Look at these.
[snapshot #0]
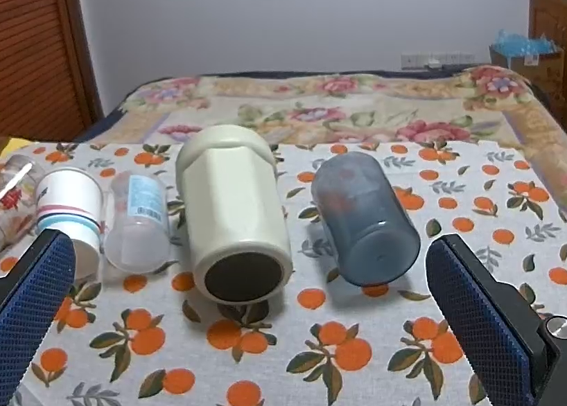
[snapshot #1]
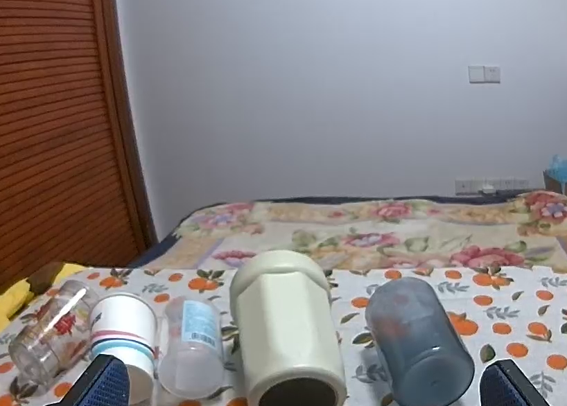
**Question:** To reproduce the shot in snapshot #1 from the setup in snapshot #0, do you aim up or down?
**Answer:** up

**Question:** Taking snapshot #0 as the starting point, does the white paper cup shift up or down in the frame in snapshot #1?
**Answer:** down

